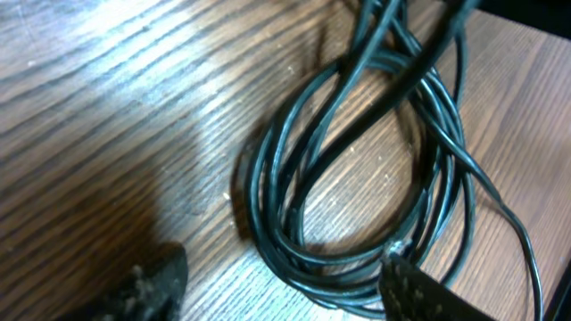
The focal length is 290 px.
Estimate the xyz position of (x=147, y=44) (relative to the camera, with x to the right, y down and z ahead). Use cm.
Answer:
(-4.2, -3.5, 8.7)

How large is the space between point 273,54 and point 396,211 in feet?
0.324

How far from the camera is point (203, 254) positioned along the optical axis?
10.1 centimetres

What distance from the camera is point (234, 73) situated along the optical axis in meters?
0.101

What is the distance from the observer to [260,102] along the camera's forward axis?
107mm

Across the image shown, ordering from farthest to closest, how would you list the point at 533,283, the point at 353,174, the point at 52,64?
the point at 533,283 → the point at 353,174 → the point at 52,64

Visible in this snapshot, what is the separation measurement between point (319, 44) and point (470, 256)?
0.167m

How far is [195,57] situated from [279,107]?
0.113ft

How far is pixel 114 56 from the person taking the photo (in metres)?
0.083

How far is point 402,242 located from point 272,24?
11.9 centimetres

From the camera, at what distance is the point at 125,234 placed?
3.47 inches

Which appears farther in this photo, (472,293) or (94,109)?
(472,293)

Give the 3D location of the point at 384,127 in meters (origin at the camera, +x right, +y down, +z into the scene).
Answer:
(0.047, -0.016, 0.139)

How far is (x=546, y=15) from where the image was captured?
10.6 centimetres

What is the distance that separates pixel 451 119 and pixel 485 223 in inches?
3.64

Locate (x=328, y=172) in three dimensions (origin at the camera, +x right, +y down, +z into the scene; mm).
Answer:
(18, 5, 125)

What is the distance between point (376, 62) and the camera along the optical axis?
127 millimetres

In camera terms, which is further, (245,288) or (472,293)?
(472,293)

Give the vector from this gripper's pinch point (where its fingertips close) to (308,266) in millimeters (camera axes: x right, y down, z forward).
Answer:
(10, 9, 23)

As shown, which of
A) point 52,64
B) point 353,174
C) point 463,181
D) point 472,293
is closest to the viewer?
point 52,64

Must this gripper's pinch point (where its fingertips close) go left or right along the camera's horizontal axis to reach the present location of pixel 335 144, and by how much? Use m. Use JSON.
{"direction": "right", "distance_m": 0.021}

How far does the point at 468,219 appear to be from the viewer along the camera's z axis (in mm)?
177

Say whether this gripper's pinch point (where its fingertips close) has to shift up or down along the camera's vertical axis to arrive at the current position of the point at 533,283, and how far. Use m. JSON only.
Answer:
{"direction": "down", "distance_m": 0.066}

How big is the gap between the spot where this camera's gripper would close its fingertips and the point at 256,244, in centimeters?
1.7

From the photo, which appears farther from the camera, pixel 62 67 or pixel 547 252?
pixel 547 252

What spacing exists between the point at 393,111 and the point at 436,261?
0.095 metres

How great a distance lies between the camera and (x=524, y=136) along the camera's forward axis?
0.210 m
